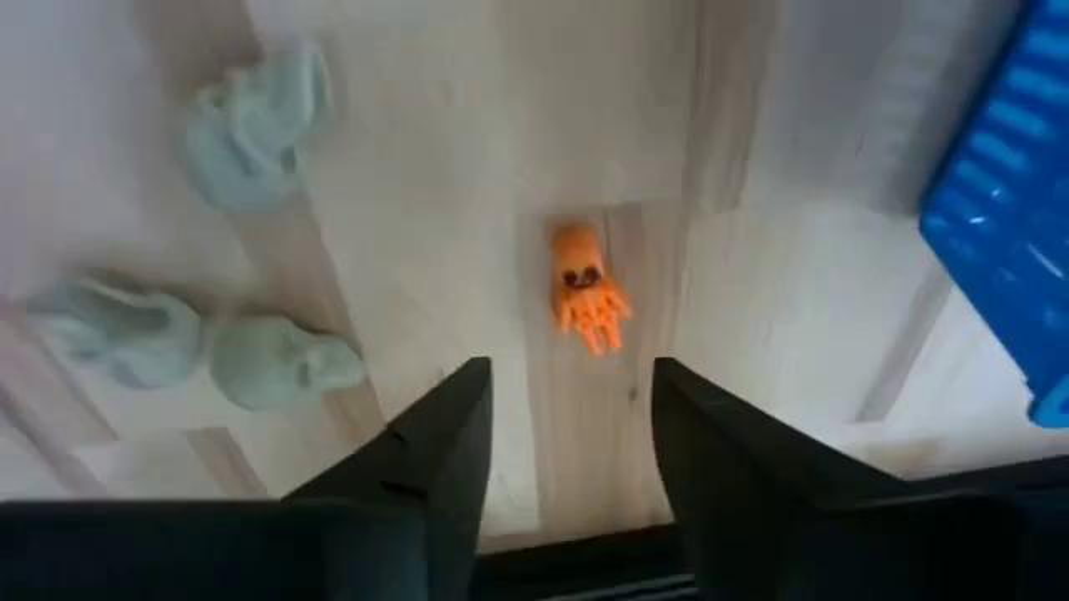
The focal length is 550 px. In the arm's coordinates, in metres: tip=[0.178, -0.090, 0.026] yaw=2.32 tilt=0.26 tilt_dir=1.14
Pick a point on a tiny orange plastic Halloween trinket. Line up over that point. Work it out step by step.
Tiny orange plastic Halloween trinket: at (592, 306)
Where the gripper would land: (561, 305)
Error right in the picture ≈ 0.007 m
Error up in the picture ≈ 0.000 m
Picture right, in the arm's axes = (cos(yaw), sin(yaw)) = (cos(2.32), sin(2.32)) = (-0.681, 0.732)
Picture up, in the arm's axes = (-sin(yaw), cos(yaw)) = (-0.732, -0.681)
Move = error right · picture right + error up · picture up = 0.007 · (-0.681, 0.732) + 0.000 · (-0.732, -0.681) = (-0.005, 0.005) m
Target = tip + move = (0.178, -0.090) + (-0.005, 0.005) = (0.173, -0.085) m
Distance to move = √((-0.005)² + 0.005²) = 0.007 m
Lined up before moving (within 0.02 m)? 0.007 < 0.02, so yes
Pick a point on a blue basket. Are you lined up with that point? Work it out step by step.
Blue basket: at (996, 202)
Where the gripper would land: (561, 305)
Error right in the picture ≈ 0.092 m
Error up in the picture ≈ 0.029 m
Picture right, in the arm's axes = (cos(yaw), sin(yaw)) = (cos(2.32), sin(2.32)) = (-0.681, 0.732)
Picture up, in the arm's axes = (-sin(yaw), cos(yaw)) = (-0.732, -0.681)
Move = error right · picture right + error up · picture up = 0.092 · (-0.681, 0.732) + 0.029 · (-0.732, -0.681) = (-0.084, 0.048) m
Target = tip + move = (0.178, -0.090) + (-0.084, 0.048) = (0.094, -0.042) m
Distance to move = √((-0.084)² + 0.048²) = 0.097 m
Lined up (within 0.02 m)? 0.097 ≥ 0.02, so no
